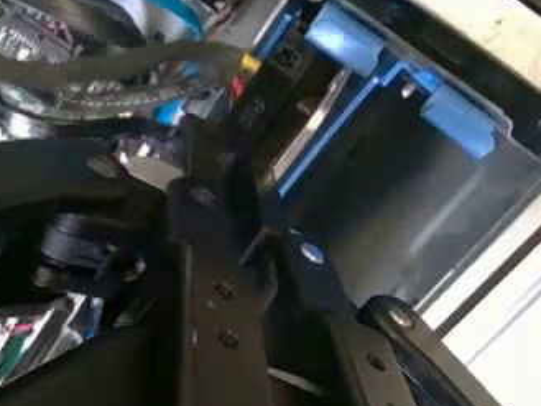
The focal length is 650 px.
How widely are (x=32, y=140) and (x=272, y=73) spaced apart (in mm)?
65

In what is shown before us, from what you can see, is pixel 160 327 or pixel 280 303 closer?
pixel 160 327

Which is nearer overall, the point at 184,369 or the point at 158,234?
the point at 184,369

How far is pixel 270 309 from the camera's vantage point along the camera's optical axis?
0.12 metres

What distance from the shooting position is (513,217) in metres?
0.15

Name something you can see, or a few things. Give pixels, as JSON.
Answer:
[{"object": "dark disk wire", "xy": [69, 79]}]

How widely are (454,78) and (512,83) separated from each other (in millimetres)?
12

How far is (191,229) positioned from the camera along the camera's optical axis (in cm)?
10.6

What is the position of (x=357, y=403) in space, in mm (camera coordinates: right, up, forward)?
(11, -26, 85)

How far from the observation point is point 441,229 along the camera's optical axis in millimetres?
179

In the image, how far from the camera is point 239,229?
0.13 m

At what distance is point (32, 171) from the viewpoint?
0.10 m

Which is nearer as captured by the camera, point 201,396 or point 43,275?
point 201,396

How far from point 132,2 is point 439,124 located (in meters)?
0.18

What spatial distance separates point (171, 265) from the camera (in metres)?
0.10

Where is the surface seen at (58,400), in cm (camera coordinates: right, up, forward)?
(-2.4, -2.2, 7.2)

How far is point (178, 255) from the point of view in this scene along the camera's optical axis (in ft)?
0.32

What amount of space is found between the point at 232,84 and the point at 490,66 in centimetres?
5.6
